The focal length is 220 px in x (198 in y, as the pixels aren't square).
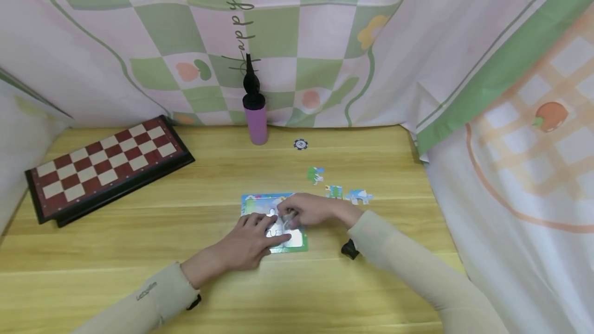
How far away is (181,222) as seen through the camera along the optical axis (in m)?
0.498

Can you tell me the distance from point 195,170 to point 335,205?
374mm

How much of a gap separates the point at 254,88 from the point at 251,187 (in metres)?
0.259

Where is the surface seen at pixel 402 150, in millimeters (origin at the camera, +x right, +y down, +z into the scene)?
(326, -50, 621)

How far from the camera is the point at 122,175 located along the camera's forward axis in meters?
0.511

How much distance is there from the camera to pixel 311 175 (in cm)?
57.8

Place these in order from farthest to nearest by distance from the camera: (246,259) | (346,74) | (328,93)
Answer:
1. (328,93)
2. (346,74)
3. (246,259)

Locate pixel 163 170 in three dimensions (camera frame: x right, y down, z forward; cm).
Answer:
(-30.1, 0.9, 54.5)

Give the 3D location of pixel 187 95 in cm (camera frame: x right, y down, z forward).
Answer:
(-22.6, -18.1, 50.9)

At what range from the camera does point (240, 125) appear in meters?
0.661

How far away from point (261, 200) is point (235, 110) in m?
0.267

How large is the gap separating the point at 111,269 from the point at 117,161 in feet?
0.858

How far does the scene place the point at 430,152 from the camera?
1.887 ft

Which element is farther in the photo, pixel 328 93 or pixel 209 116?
pixel 209 116

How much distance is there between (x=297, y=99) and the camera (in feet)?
1.762

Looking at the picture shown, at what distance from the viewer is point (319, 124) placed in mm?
620

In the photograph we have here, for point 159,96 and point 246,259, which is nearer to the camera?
point 246,259

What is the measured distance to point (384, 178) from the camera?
577 millimetres

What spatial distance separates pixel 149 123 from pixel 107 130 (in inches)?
3.97

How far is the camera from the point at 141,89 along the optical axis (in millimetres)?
493

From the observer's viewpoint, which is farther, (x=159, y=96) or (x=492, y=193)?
(x=159, y=96)

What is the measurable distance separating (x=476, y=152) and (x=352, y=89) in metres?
0.296

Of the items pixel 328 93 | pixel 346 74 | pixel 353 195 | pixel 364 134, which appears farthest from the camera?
pixel 364 134
